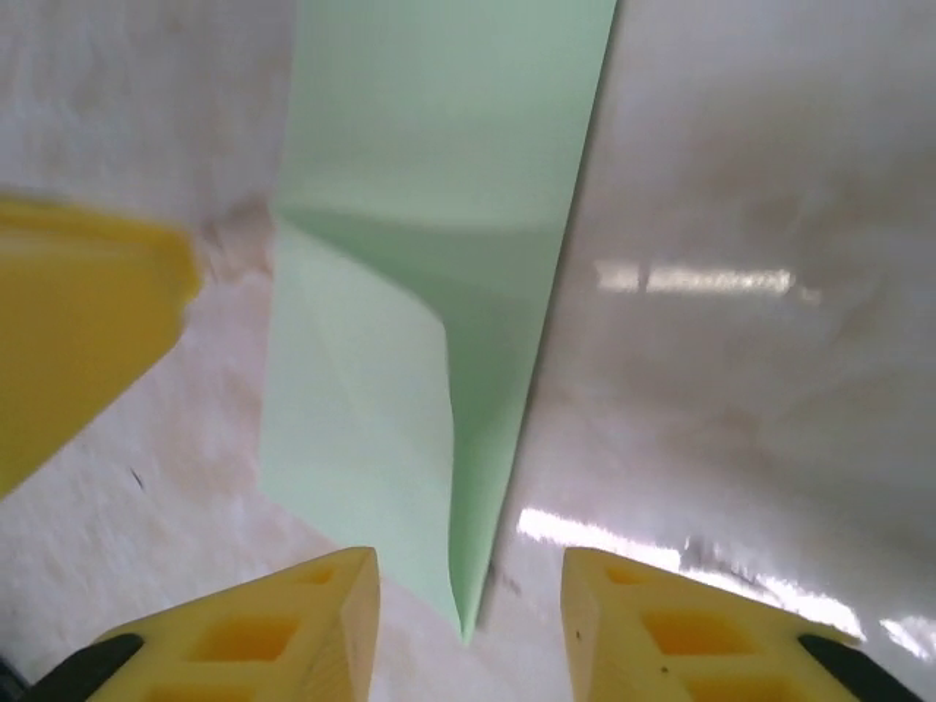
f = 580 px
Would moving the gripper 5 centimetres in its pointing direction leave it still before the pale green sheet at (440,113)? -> yes
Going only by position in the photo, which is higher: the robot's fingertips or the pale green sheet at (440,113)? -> the pale green sheet at (440,113)
